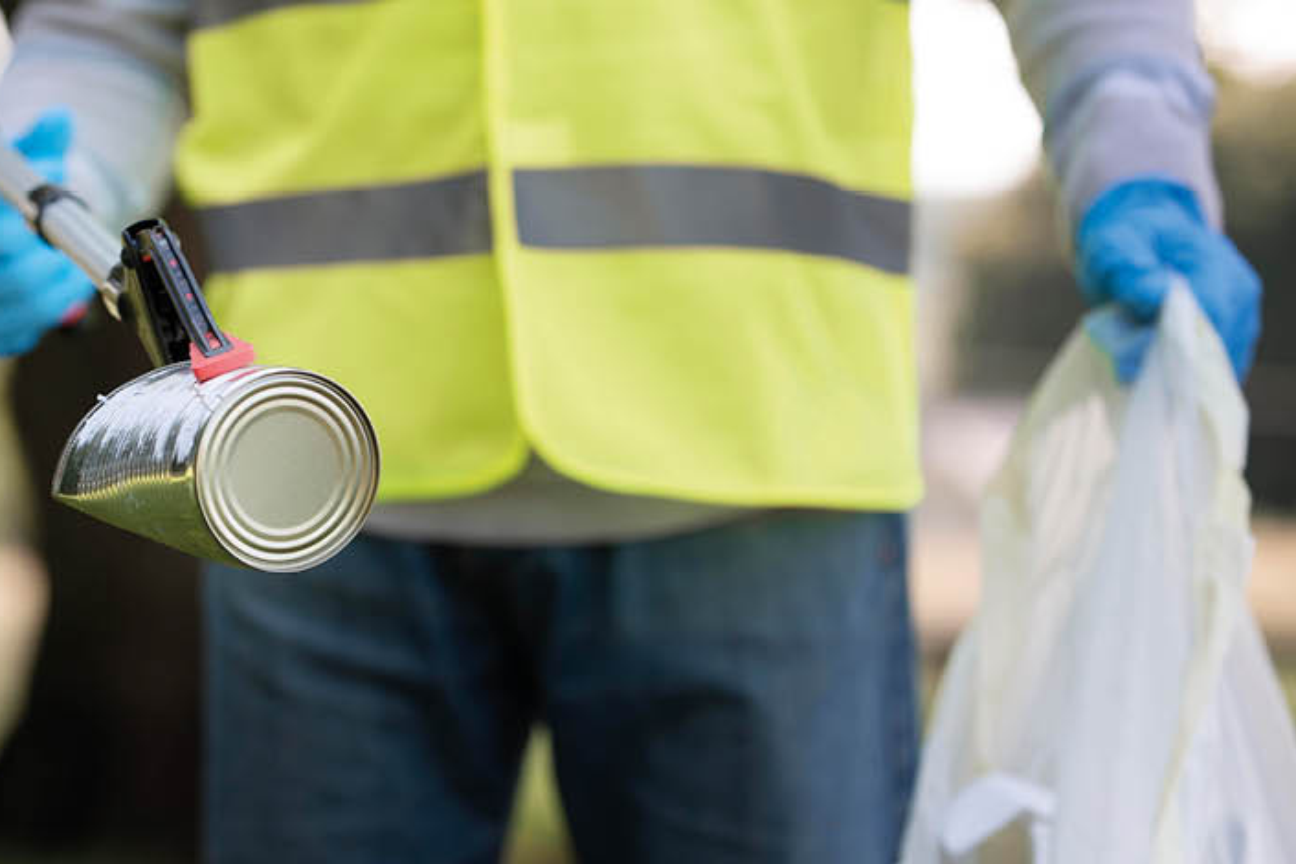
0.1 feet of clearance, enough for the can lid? no
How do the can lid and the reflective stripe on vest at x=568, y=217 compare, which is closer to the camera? the can lid
